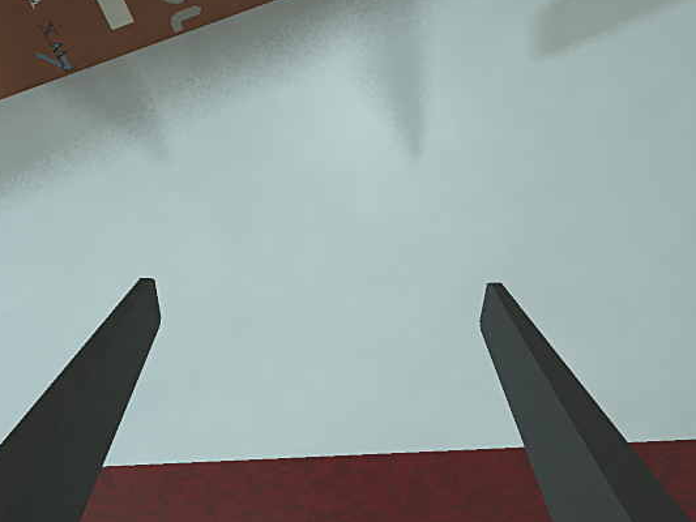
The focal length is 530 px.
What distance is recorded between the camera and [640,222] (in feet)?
0.642

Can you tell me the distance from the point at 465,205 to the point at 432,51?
0.177 feet

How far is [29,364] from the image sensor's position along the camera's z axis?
0.213 metres

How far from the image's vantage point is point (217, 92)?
0.160m

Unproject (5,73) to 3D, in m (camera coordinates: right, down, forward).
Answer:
(-0.094, -0.051, 0.141)

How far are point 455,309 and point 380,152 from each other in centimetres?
7.4

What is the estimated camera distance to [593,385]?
0.786 feet

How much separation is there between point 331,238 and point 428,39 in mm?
73

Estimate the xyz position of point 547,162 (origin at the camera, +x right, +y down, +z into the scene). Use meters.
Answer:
(0.067, -0.033, 0.181)

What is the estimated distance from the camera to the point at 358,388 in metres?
0.232

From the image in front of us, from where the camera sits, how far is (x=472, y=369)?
0.754 feet

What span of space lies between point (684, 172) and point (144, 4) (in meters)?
0.180

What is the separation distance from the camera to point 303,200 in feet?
0.596

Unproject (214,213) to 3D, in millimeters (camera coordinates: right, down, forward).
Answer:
(-47, -17, 182)

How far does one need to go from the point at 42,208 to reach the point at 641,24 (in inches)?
7.82

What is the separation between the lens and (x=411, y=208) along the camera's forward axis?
0.611 feet

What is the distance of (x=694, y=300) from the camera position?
0.712 ft
